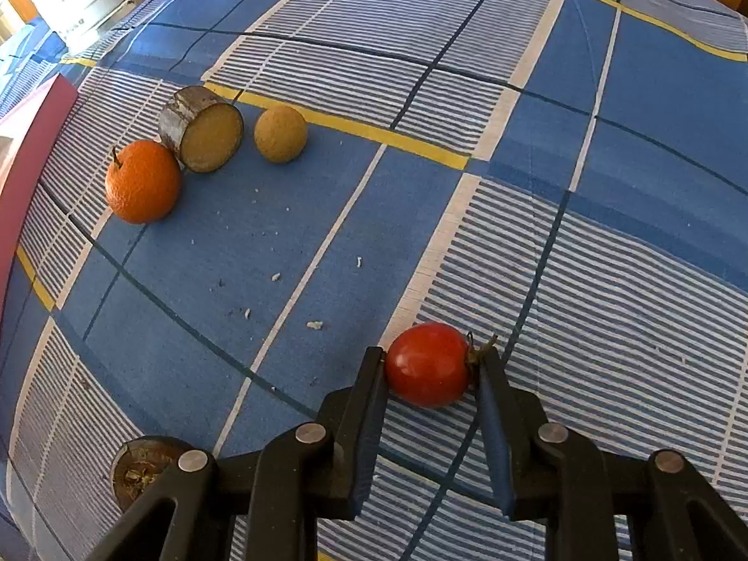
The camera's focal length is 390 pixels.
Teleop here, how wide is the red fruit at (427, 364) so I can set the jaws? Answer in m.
0.026 meters.
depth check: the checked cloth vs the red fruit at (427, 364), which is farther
The checked cloth.
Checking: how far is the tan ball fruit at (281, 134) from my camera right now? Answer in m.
0.150 meters.
